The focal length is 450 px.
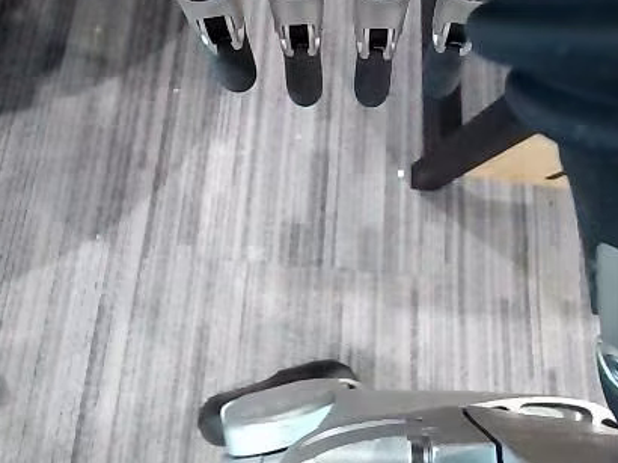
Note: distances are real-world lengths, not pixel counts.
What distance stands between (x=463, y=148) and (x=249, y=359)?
37.6 centimetres

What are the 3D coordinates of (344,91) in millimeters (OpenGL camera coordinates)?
(56, 217, -694)

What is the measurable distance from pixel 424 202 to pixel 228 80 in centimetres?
54.4

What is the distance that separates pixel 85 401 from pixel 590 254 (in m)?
0.63

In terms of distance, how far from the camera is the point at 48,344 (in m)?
0.59

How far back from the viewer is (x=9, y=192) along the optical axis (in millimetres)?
609

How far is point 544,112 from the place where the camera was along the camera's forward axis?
0.06 meters

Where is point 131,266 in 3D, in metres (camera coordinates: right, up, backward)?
(-0.225, -0.043, -0.612)

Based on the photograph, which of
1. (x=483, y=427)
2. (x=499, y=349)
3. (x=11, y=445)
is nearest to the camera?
(x=483, y=427)

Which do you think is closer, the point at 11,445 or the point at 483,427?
the point at 483,427

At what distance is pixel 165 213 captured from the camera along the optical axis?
2.062 feet

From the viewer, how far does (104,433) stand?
0.58 meters

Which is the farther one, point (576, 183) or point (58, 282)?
point (58, 282)

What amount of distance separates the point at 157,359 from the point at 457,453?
1.719ft

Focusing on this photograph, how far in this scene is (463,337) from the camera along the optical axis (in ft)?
2.11

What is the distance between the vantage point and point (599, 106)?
56 mm

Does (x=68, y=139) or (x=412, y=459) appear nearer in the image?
(x=412, y=459)

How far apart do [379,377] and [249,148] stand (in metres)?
0.37

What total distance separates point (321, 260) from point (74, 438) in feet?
1.19

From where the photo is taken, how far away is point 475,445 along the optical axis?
0.14 meters

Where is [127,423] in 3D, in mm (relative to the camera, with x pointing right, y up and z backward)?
(-216, -229, -583)

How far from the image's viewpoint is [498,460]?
0.13m

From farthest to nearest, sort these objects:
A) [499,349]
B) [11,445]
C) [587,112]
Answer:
[499,349]
[11,445]
[587,112]
